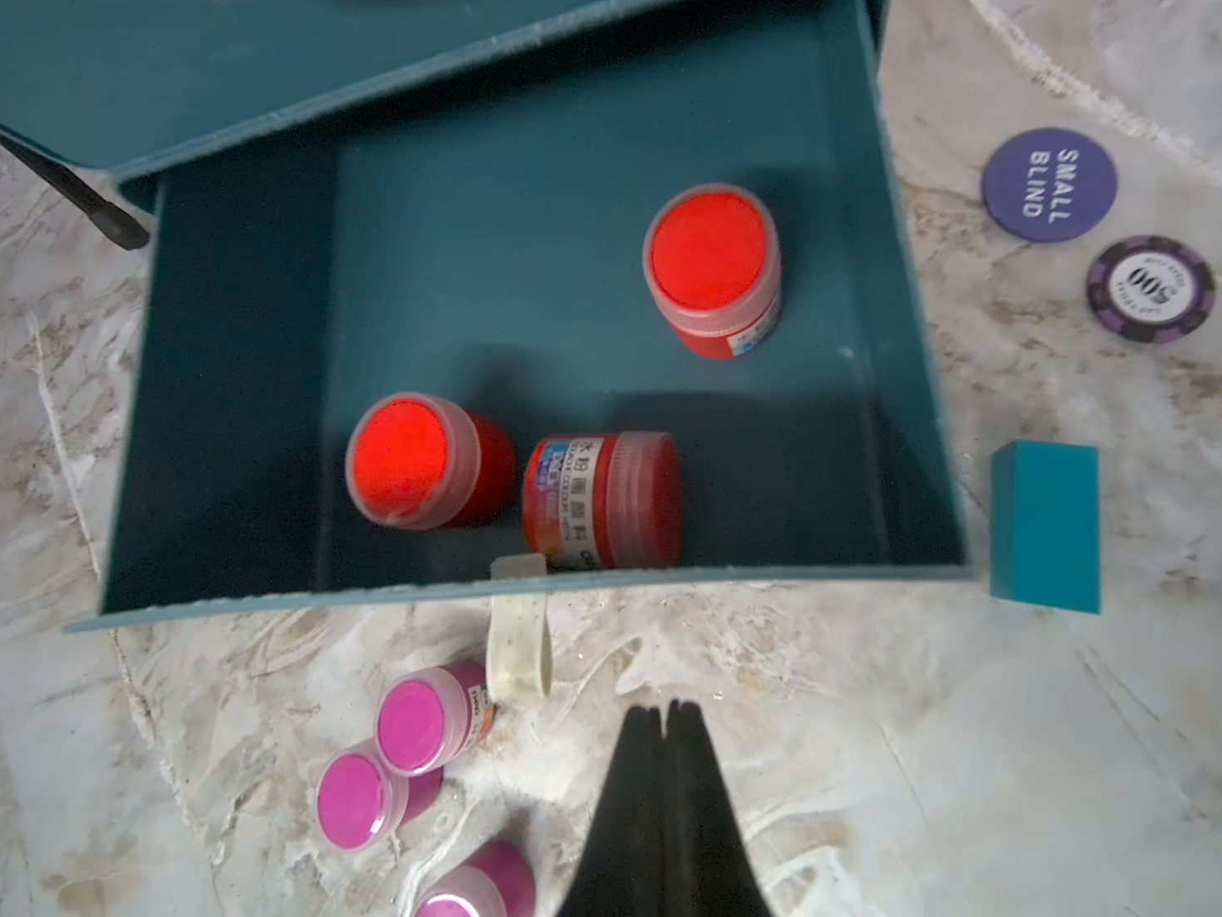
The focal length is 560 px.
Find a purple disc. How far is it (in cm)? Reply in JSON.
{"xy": [1047, 185], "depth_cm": 22.8}
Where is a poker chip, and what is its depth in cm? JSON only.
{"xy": [1151, 289], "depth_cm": 21.1}
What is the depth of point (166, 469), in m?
0.142
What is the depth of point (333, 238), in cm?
19.4
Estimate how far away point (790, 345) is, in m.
0.159
